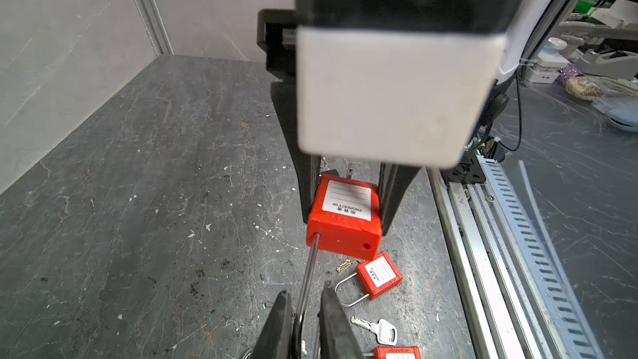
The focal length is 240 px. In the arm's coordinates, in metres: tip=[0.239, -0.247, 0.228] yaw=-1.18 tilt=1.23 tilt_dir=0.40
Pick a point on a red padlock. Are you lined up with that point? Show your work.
Red padlock: pixel (343, 223)
Spot straight below the gripper: (304, 309)
Error right in the picture ≈ 0.021 m
Error up in the picture ≈ 0.040 m
Picture right, in the arm's axes = (cos(yaw), sin(yaw)) = (cos(-1.18), sin(-1.18)) = (0.381, -0.925)
Picture up, in the arm's axes = (-sin(yaw), cos(yaw)) = (0.925, 0.381)
Move = error right · picture right + error up · picture up = 0.021 · (0.381, -0.925) + 0.040 · (0.925, 0.381) = (0.045, -0.004) m
Goal = tip + move = (0.239, -0.247) + (0.045, -0.004) = (0.284, -0.251) m
Length of the move = √(0.045² + (-0.004)²) = 0.045 m
Lined up (within 0.02 m)? 0.045 ≥ 0.02, so no
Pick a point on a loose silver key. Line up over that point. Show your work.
Loose silver key: pixel (381, 331)
Spot straight below the gripper: (304, 309)
Error right in the picture ≈ 0.081 m
Error up in the picture ≈ 0.037 m (as if seen from straight overhead; perspective puts the point's pixel below the landing spot)
Picture right, in the arm's axes = (cos(yaw), sin(yaw)) = (cos(-1.18), sin(-1.18)) = (0.381, -0.925)
Picture up, in the arm's axes = (-sin(yaw), cos(yaw)) = (0.925, 0.381)
Move = error right · picture right + error up · picture up = 0.081 · (0.381, -0.925) + 0.037 · (0.925, 0.381) = (0.065, -0.061) m
Goal = tip + move = (0.239, -0.247) + (0.065, -0.061) = (0.304, -0.308) m
Length of the move = √(0.065² + (-0.061)²) = 0.089 m
Already lined up (within 0.02 m)? 0.089 ≥ 0.02, so no
